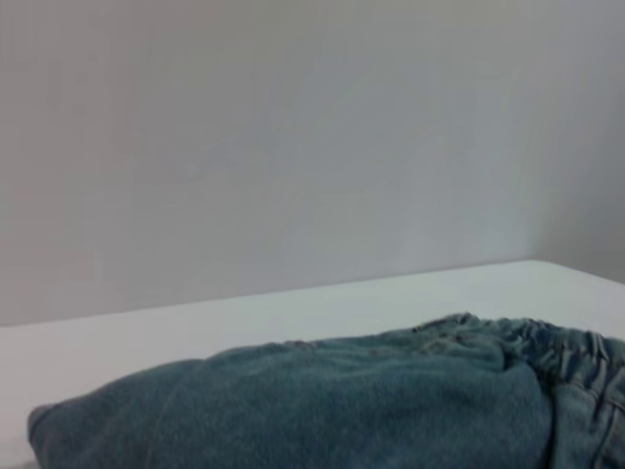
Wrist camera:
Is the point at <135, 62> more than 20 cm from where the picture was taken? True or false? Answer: True.
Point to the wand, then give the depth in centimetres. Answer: Not in frame.
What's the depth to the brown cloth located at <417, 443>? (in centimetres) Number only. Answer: No brown cloth in this image.
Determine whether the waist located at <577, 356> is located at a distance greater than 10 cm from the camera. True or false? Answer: True.
